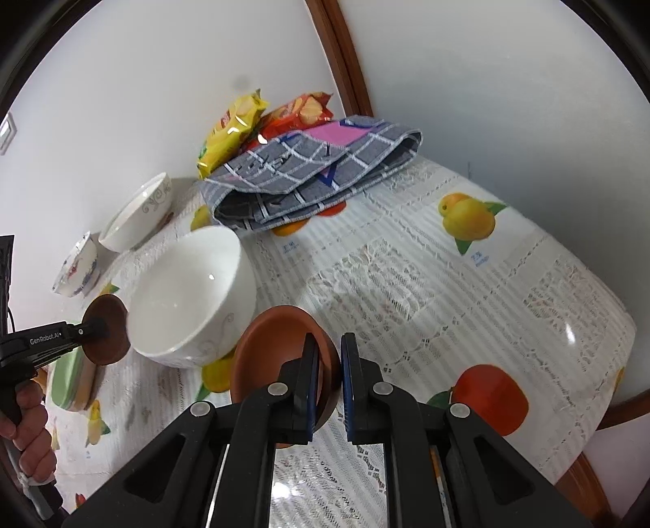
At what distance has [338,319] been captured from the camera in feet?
0.584

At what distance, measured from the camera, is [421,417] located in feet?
0.203

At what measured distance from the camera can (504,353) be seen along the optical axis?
127 millimetres

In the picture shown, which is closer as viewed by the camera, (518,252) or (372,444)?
(372,444)

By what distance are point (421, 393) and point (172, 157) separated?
608mm

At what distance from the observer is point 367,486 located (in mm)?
105

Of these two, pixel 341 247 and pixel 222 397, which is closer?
pixel 222 397

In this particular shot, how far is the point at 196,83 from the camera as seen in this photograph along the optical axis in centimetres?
35.2

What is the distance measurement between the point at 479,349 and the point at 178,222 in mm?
428

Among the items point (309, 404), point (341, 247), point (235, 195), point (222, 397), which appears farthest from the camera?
point (235, 195)

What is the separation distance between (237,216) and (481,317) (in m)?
0.241

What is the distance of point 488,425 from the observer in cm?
5.4

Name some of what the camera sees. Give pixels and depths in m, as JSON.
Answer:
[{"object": "plain white bowl", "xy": [191, 293], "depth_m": 0.215}, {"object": "folded grey checked cloth", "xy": [309, 171], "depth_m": 0.266}]

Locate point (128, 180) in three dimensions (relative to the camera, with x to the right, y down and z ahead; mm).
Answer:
(-465, -221, 403)

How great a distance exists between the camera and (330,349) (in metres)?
0.109

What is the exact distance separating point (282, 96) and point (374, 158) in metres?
0.392

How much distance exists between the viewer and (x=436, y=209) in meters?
0.219

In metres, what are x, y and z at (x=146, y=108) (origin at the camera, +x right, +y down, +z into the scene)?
(-0.391, -0.357, 0.329)
